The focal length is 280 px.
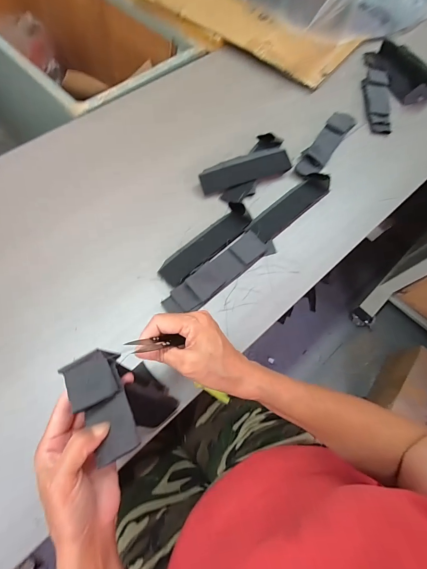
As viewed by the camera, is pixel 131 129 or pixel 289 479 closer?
pixel 289 479

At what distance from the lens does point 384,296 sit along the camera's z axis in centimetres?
109.1

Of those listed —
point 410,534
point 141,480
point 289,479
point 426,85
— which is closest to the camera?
point 410,534

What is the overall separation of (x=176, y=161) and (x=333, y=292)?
0.886 m

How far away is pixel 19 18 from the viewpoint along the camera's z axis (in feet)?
3.707

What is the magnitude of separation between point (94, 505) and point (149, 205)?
0.517 meters

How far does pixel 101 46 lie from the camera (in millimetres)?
989

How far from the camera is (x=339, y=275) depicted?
1215mm

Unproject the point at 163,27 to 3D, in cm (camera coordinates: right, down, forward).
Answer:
(-14.0, -70.9, 73.1)

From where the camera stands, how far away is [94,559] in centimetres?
24.2

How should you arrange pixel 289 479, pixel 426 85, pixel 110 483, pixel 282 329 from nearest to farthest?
pixel 110 483 → pixel 289 479 → pixel 426 85 → pixel 282 329

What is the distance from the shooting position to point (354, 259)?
122.4 cm

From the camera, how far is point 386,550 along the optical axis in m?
0.214

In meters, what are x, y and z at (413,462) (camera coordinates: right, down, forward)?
(0.189, 0.169, 0.288)

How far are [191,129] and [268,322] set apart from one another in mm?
447

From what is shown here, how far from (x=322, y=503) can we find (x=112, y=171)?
2.015ft

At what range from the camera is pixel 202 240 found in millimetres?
476

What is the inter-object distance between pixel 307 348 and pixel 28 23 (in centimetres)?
187.9

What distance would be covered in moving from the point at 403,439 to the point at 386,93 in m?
0.735

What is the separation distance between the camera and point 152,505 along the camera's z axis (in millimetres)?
426

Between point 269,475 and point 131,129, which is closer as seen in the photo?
point 269,475

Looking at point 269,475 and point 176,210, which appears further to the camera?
point 176,210

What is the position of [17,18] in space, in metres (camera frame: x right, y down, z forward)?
(-0.858, -1.161, 1.120)
